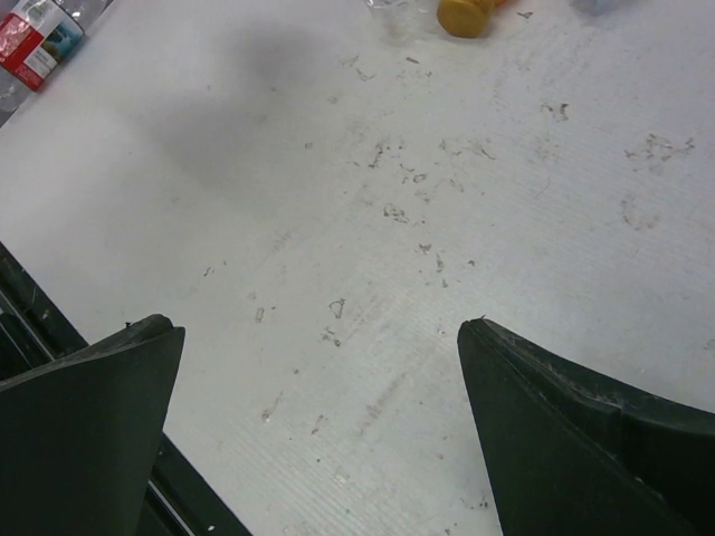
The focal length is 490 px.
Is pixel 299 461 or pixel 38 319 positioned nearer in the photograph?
pixel 299 461

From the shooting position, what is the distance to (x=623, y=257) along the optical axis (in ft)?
0.98

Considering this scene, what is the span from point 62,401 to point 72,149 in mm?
486

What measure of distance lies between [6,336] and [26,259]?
0.08 metres

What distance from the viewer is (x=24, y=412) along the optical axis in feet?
0.24

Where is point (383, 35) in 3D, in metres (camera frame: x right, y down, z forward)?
(0.022, -0.200, 0.416)

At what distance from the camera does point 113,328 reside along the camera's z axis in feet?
1.26

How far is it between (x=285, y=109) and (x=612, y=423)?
0.39 m

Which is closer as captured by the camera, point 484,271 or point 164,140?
point 484,271

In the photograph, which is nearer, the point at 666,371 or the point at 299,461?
the point at 666,371

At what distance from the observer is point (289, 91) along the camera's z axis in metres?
0.42

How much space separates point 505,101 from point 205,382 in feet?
0.98

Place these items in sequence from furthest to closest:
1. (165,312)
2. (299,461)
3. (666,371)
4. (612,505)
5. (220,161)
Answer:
(220,161), (165,312), (299,461), (666,371), (612,505)

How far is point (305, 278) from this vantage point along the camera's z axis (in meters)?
0.35

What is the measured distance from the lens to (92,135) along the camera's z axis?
47.6 centimetres

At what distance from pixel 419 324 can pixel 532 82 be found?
0.20 m

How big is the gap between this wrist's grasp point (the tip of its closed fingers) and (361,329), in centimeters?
18.0

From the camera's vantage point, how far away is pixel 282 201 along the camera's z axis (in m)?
0.38

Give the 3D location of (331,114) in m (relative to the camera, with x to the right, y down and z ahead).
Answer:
(-0.022, -0.127, 0.400)

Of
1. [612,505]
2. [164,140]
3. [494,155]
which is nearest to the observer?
[612,505]

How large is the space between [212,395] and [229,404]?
0.02 meters

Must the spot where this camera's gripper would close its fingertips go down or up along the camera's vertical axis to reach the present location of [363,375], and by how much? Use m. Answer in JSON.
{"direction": "down", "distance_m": 0.052}

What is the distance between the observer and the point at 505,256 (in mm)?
320

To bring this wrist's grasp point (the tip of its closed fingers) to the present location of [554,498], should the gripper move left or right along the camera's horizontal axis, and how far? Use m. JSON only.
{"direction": "right", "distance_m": 0.049}

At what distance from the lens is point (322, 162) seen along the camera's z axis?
0.39 metres

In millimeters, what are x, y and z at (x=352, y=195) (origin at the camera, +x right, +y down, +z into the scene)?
(-4, -54, 367)

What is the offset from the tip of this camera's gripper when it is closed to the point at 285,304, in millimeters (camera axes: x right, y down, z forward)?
(-40, 8, 200)
